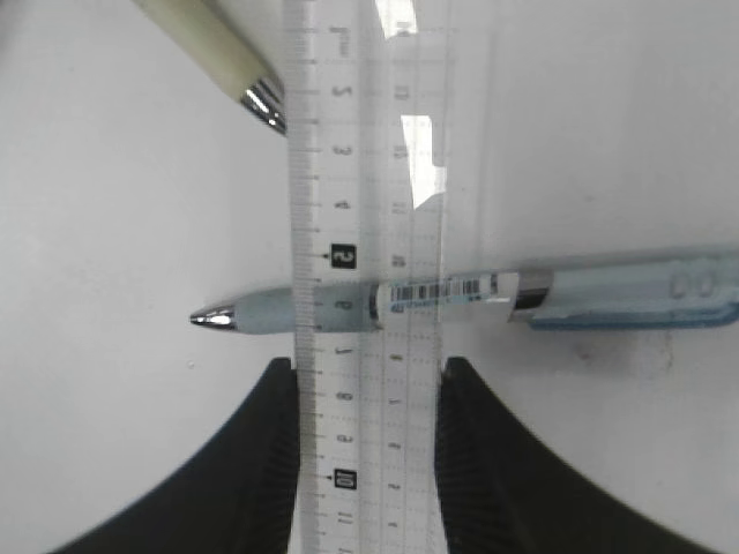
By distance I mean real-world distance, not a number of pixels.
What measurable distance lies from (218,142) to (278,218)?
2.5cm

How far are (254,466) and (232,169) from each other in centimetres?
9.2

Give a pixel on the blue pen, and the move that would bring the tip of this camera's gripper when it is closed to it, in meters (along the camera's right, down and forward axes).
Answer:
(486, 296), offset (0.028, -0.016, 0.011)

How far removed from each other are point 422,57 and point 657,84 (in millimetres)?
53

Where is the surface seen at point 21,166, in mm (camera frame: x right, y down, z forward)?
(-105, -27, 172)

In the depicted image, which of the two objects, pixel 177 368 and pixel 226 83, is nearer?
pixel 226 83

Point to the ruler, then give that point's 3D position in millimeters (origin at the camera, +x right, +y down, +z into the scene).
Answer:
(365, 174), at (-1, -15, 104)

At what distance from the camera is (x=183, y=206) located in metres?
0.16

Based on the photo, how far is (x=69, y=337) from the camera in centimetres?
18.5

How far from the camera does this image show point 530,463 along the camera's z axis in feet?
0.26

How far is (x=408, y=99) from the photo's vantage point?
102mm

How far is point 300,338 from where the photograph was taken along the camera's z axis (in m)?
0.11

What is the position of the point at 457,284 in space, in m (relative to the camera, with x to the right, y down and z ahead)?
(0.020, 0.007, 0.134)

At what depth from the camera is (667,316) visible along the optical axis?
0.406ft

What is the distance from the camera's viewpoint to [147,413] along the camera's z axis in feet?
0.61

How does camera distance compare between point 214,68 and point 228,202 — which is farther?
point 228,202

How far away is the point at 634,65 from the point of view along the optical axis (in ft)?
0.39

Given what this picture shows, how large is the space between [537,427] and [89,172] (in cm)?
14.3
